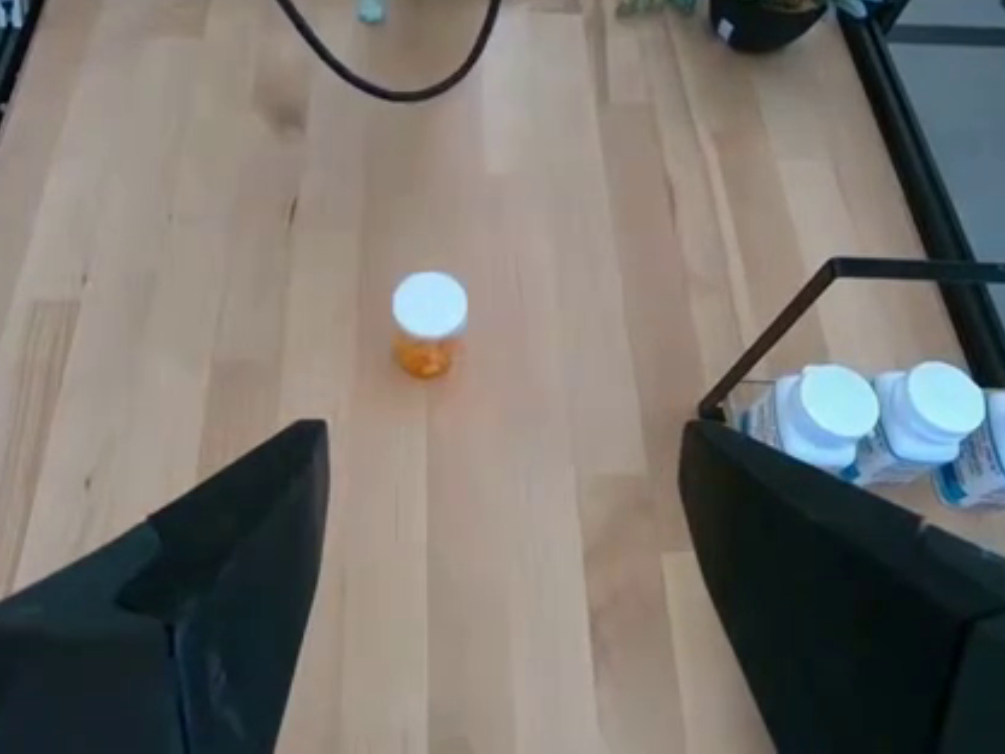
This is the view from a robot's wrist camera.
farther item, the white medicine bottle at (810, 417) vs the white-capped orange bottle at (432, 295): white-capped orange bottle
